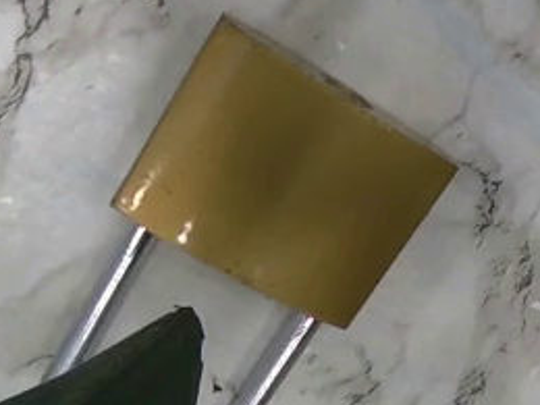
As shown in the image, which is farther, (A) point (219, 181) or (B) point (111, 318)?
(B) point (111, 318)

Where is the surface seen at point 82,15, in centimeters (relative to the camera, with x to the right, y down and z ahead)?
(-3.7, -3.7, 17.4)

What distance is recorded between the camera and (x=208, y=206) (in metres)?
0.166

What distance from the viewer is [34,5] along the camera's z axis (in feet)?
0.569

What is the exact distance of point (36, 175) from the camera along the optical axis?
184mm

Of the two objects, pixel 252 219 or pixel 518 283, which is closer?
pixel 252 219

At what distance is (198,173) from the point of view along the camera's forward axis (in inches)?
6.46

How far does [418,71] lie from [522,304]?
0.063m

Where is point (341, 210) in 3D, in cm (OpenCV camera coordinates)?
(1.5, 0.2, 16.6)

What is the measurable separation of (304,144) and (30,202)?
0.209 ft

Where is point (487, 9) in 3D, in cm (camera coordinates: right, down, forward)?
(4.6, -4.1, 17.0)

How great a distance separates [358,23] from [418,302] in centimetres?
6.6

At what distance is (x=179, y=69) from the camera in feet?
0.578

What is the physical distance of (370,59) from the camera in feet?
0.571

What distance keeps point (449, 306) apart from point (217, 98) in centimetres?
7.6

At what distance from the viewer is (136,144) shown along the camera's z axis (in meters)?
0.182

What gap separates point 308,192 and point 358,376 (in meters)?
0.058

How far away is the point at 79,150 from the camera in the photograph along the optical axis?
0.598 ft

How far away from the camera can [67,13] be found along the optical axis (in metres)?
0.174

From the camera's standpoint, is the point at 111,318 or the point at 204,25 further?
the point at 111,318

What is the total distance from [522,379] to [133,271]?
98 mm
